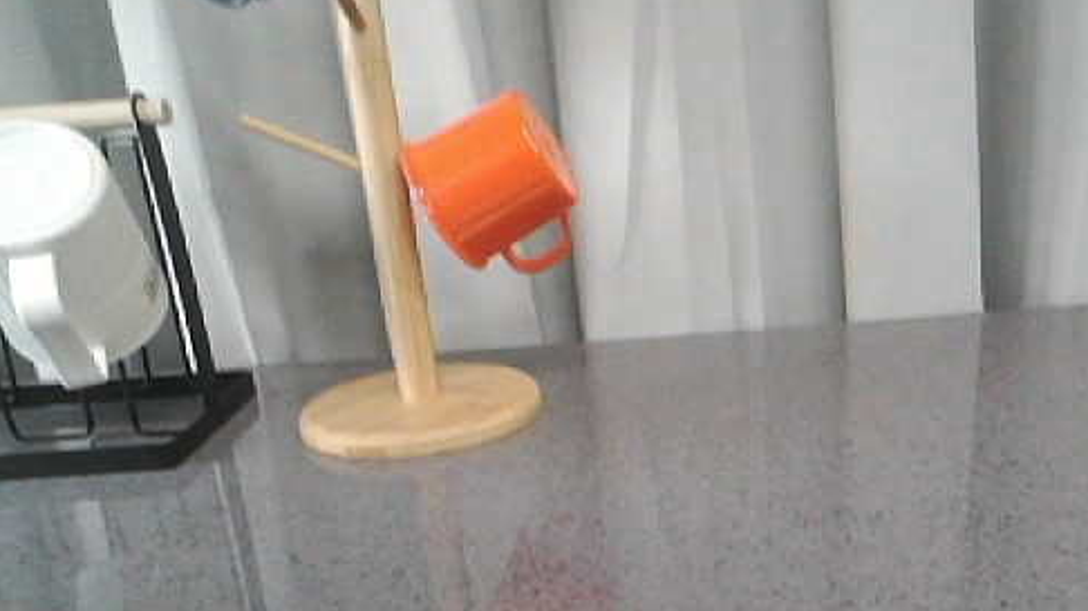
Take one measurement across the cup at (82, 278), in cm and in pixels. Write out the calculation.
Real size ≈ 11.8 cm
Endpoints: (82, 137), (82, 386)
Size in pixels = 386 − 137 = 249 px
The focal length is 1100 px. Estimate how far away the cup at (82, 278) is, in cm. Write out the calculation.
Depth = focal length × real size / size in pixels = 1100 × 11.8 / 249 = 52.1 cm
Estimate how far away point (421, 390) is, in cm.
61.5
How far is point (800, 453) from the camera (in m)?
0.539
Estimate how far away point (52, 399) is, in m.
0.655
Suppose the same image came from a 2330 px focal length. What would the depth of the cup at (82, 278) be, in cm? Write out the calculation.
Depth = focal length × real size / size in pixels = 2330 × 11.8 / 249 = 110.4 cm
